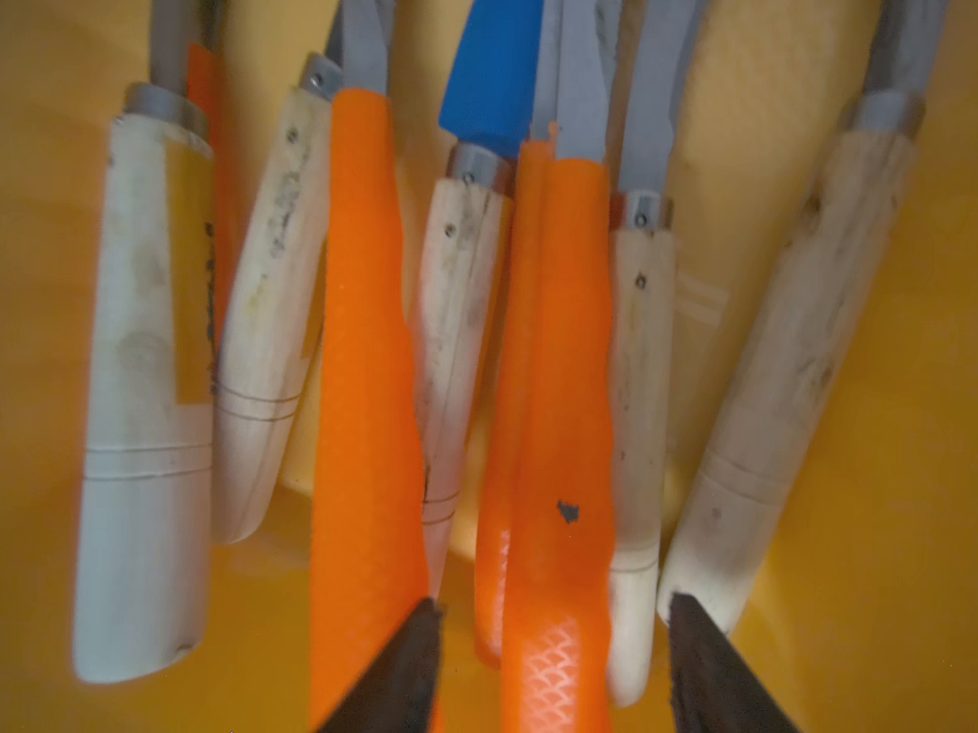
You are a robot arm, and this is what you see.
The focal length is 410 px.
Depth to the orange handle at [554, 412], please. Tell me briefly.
9.7cm, roughly.

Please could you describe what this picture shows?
Several tools with pale wooden or orange handles and grey metal blades lie side by side against a yellow surface, with two dark gripper tips at the bottom edge.

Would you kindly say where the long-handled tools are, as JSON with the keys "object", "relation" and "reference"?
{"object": "long-handled tools", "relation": "in", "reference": "yellow container"}

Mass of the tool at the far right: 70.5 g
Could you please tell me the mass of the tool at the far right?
The tool at the far right has a mass of 70.5 g.

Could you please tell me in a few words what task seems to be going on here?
Picking a tool from a container

